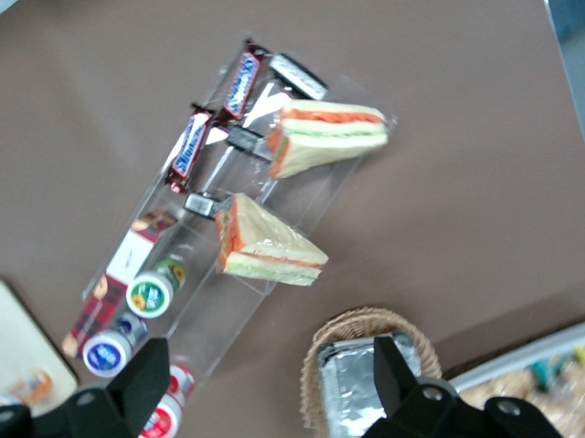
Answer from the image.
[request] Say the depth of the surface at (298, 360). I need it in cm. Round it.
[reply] The surface at (298, 360) is at a depth of 65 cm.
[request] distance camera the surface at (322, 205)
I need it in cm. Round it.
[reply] Along the camera's viewing axis, the surface at (322, 205) is 60 cm out.
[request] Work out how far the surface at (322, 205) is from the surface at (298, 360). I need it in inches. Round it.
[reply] A straight line from the surface at (322, 205) to the surface at (298, 360) would be 11 in long.
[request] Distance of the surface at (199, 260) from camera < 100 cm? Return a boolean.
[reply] true
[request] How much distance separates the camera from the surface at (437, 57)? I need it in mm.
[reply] Measured from the camera, the surface at (437, 57) is 561 mm away.
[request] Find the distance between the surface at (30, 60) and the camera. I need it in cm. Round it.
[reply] The distance from the camera to the surface at (30, 60) is 56 cm.
